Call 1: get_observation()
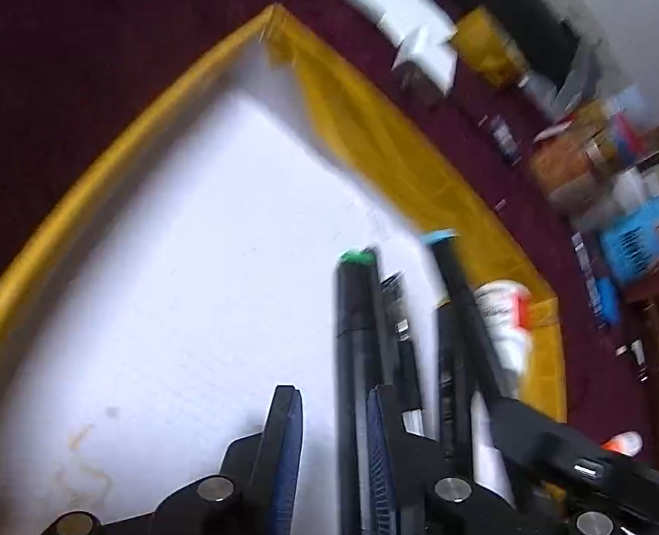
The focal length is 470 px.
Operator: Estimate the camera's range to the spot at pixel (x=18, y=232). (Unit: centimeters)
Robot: 11.1cm
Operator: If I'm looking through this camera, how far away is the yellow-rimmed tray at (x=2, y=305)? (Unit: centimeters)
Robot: 7.0cm
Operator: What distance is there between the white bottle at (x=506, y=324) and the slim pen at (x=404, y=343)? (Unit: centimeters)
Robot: 6.6cm
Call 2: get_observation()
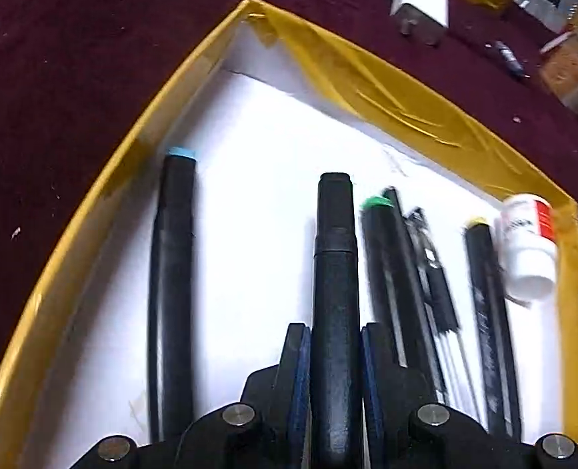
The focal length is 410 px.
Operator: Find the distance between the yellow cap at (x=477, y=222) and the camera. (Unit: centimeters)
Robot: 20.2cm
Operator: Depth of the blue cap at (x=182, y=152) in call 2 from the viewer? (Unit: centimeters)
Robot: 14.8cm
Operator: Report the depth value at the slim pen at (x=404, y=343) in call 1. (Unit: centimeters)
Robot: 19.9cm
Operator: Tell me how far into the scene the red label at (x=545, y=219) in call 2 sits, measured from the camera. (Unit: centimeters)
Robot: 19.6cm
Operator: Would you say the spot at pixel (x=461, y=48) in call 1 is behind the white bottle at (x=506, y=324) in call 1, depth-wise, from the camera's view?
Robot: Yes
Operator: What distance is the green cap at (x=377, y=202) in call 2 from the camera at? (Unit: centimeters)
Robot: 17.8cm
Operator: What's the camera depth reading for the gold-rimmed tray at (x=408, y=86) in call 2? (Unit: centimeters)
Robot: 18.7cm
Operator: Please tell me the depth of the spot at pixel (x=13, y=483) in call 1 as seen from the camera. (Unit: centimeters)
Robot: 8.5cm
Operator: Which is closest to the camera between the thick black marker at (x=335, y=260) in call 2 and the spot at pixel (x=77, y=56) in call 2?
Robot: The thick black marker at (x=335, y=260) in call 2
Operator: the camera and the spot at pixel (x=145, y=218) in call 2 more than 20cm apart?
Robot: No
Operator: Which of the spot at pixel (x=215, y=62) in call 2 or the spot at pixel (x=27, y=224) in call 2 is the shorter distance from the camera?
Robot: The spot at pixel (x=27, y=224) in call 2
